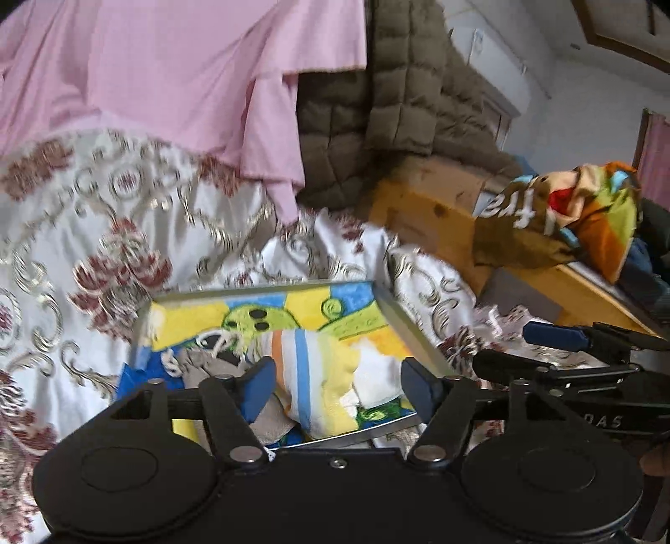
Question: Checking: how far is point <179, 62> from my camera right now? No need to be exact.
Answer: 60 centimetres

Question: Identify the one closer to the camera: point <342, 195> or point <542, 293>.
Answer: point <542, 293>

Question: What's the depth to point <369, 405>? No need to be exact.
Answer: 31 centimetres

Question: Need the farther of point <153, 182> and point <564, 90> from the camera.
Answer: point <564, 90>

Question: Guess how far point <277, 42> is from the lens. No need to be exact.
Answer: 52 centimetres

